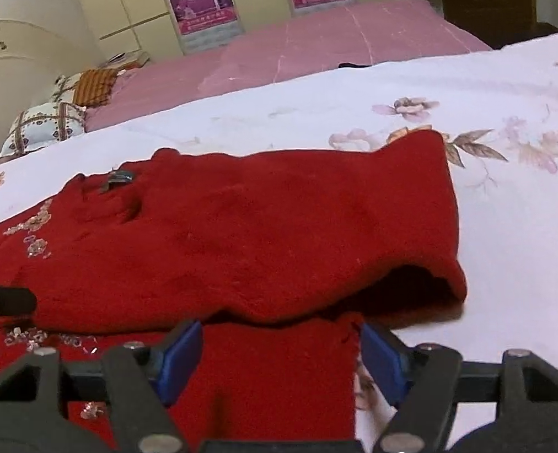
Input: Give the 3D distance separating the pink bed at pixel x=349, y=39 and the sweater at pixel x=267, y=232. Answer in centimetres. Tell me briefly.
Output: About 126.1 cm apart.
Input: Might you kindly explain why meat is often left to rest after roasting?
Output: Resting lets the juices settle back through the meat, so less is lost when it is carved.
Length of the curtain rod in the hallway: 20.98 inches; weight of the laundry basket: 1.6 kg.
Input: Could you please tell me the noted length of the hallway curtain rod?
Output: 20.98 inches
Input: Which object lies further away from the lens, the pink bed at pixel x=349, y=39 or pixel x=18, y=173? Answer in a sentence.
Output: The more distant is the pink bed at pixel x=349, y=39.
Input: How far away does the sweater at pixel x=267, y=232 sit from the point where this was shot? Answer in centimetres. Tell me briefly.
Output: 25.5 cm.
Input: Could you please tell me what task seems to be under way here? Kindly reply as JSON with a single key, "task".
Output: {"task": "folding or arranging a garment on a flat surface"}
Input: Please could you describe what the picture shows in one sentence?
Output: A red piece of clothing with ornate decoration lies partly folded on a white floral sheet, with a gripper in front and a pink-covered surface and patterned cushions behind.
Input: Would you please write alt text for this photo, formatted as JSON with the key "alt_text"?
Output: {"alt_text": "A red garment with decorative trim lies partly folded on a white floral cloth, with black and blue gripper parts in the foreground."}
